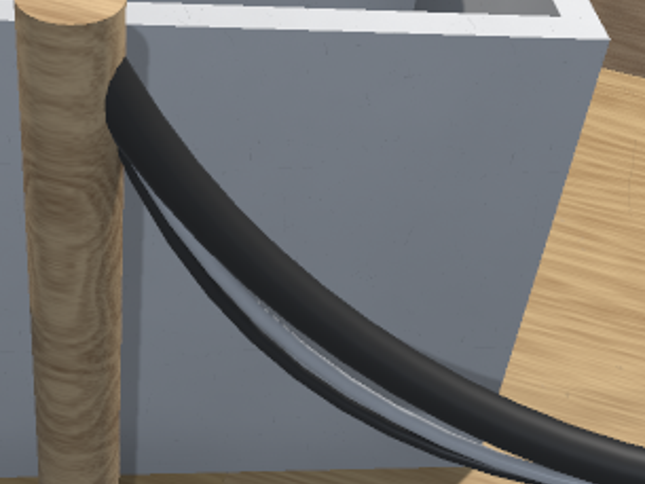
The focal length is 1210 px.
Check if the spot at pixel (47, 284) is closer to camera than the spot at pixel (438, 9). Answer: Yes.
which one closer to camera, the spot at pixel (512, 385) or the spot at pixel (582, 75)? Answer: The spot at pixel (582, 75).
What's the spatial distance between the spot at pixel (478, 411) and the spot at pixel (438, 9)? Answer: About 27.1 cm.
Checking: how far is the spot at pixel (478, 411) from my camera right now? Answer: About 31.4 cm.
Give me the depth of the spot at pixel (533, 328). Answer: About 59.6 cm.
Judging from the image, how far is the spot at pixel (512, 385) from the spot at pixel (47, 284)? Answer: About 30.9 cm.
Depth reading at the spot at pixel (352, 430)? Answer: About 50.2 cm.
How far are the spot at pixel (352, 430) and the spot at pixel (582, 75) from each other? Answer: About 18.7 cm.
